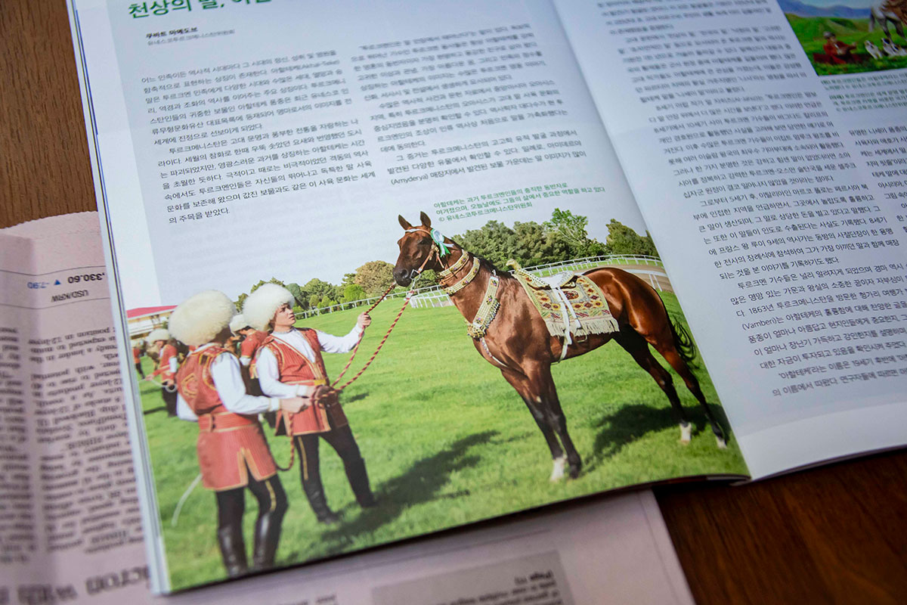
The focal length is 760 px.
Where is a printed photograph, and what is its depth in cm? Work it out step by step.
Location: (418, 395)
Endpoints: (150, 445), (694, 345)
Apparent size = √((694 - 150)² + (445 - 345)²) = 553 px
Physical size ≈ 20.0 cm
Distance = focal length × physical size / apparent size = 760 × 20.0 / 553 = 27.5 cm
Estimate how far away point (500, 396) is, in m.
0.282
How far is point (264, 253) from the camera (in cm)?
29.3
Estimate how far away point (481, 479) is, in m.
0.264
